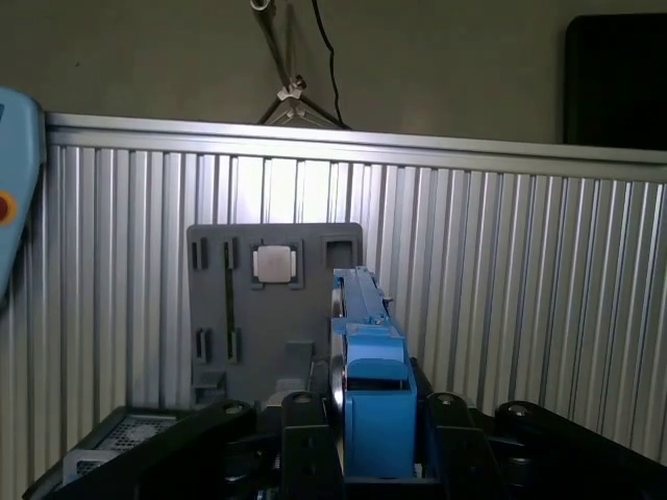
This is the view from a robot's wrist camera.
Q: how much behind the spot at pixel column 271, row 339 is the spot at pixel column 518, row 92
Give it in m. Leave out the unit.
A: 0.741
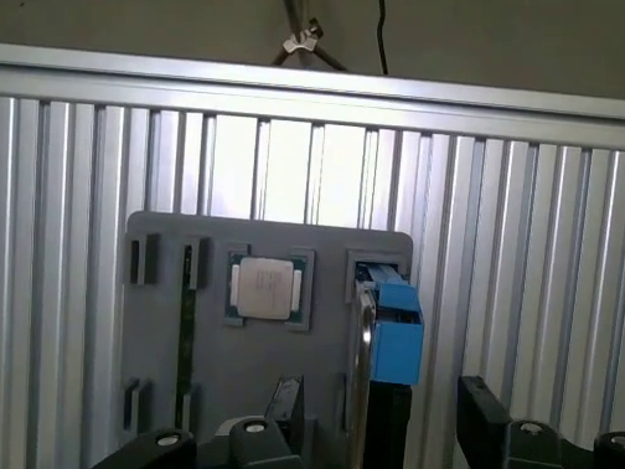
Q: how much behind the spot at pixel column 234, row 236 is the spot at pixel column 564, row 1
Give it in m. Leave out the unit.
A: 0.773
